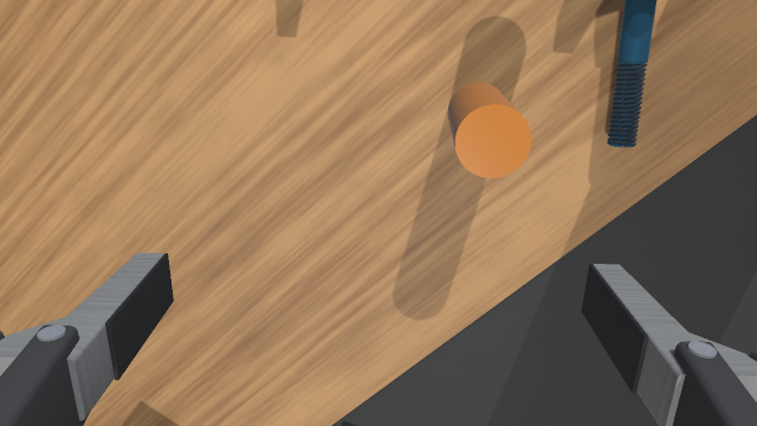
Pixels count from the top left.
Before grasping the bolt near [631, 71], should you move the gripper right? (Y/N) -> Y.
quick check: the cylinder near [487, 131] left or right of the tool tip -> Right.
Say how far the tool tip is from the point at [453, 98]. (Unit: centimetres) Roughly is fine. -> 12 cm.
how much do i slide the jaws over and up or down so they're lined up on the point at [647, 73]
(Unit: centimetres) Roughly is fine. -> 11 cm to the right; 4 cm up.
